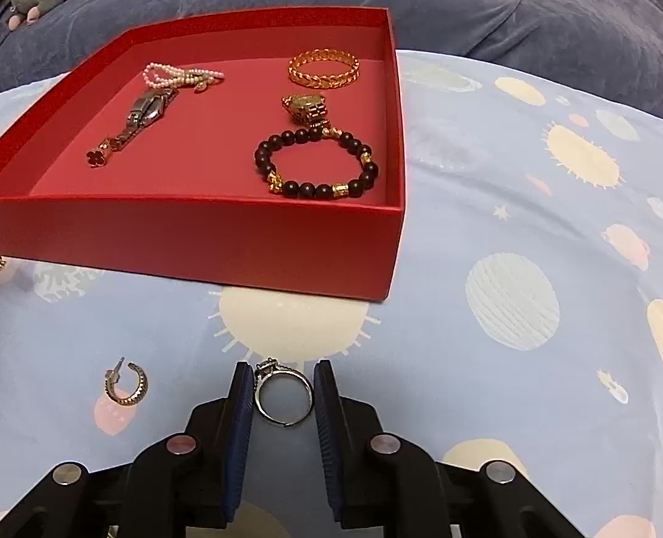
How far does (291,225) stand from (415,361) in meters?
0.07

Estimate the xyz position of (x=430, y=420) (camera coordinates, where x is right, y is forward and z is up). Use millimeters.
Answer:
(36, 123, -52)

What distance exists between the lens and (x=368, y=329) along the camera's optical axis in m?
0.14

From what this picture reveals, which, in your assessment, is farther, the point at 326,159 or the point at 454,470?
the point at 326,159

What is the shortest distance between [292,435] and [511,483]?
0.08 meters

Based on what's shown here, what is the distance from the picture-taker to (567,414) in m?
0.12

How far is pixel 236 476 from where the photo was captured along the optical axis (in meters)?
0.08

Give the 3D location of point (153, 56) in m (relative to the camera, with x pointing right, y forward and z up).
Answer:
(-0.161, 0.290, 0.204)

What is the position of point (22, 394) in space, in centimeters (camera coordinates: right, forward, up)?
(-13.3, 11.9, -5.6)

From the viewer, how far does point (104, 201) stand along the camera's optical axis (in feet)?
0.39

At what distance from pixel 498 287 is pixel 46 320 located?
0.21 metres

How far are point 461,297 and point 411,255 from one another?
0.03 metres

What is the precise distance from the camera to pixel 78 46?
66.6 cm

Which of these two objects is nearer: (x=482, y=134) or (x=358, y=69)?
(x=482, y=134)

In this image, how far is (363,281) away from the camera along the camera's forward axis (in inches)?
5.50

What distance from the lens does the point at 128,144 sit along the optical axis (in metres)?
0.22

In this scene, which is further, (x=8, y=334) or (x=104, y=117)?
(x=104, y=117)

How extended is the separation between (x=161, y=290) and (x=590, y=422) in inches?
7.50

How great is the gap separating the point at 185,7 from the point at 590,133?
2.562 feet

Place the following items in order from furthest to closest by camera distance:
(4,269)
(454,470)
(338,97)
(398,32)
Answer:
(398,32), (338,97), (4,269), (454,470)

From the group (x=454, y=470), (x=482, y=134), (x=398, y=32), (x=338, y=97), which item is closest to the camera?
(x=454, y=470)

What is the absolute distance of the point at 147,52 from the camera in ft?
0.94

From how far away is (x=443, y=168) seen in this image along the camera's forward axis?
20.1 cm
